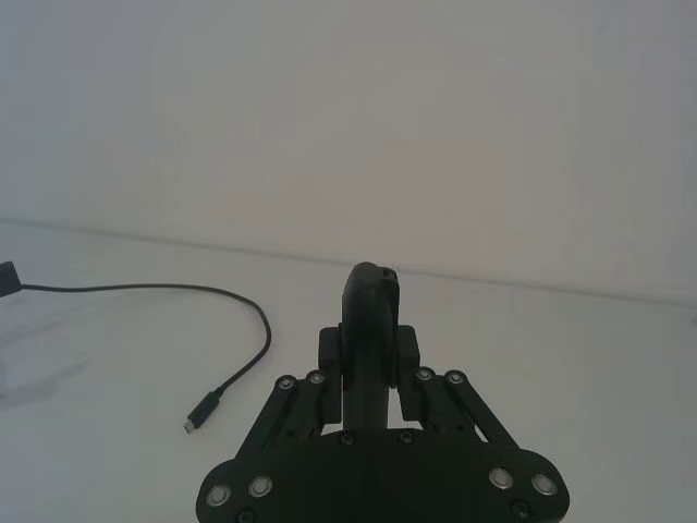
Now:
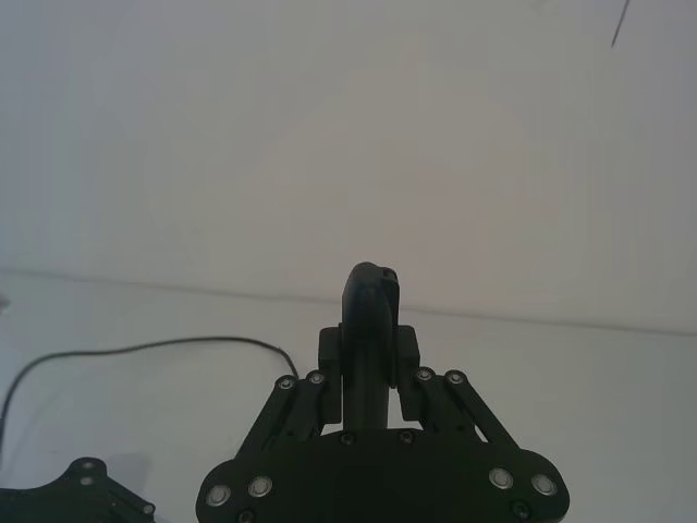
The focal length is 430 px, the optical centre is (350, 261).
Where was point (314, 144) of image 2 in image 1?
[304, 86]
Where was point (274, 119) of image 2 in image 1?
[263, 55]
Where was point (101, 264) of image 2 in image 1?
[66, 207]
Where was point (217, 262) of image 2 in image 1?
[192, 211]
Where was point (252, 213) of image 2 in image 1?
[232, 159]
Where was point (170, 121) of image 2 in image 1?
[147, 50]
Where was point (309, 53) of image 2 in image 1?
out of view
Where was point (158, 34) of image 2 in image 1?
out of view
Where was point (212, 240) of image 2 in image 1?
[189, 187]
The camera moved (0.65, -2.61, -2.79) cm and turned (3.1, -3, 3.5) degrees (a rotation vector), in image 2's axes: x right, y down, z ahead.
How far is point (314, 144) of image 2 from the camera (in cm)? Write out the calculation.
Match in image 1: (304, 86)
Lens distortion: small
Corrected for the turn = (304, 86) rotated by (-3.1, 3, -3.5) degrees = (318, 116)
Parallax in y = 116 - 144 = -28 px
Pixels from centre = 116 - 261 = -145 px
Depth = (focal length · move down - pixels from centre · move ahead) / parallax = (430 · (-2.61) - (-145) · (-2.79)) / (-28) = (-1122.3 - 404.55) / (-28) = -1526.85 / (-28) = 54.5 cm
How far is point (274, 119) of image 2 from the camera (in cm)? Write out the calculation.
Match in image 1: (263, 55)
Lens distortion: small
Corrected for the turn = (263, 55) rotated by (-3.1, 3, -3.5) degrees = (277, 89)
Parallax in y = 89 - 119 = -30 px
Pixels from centre = 89 - 261 = -172 px
Depth = (focal length · move down - pixels from centre · move ahead) / parallax = (430 · (-2.61) - (-172) · (-2.79)) / (-30) = (-1122.3 - 479.88) / (-30) = -1602.18 / (-30) = 53.4 cm
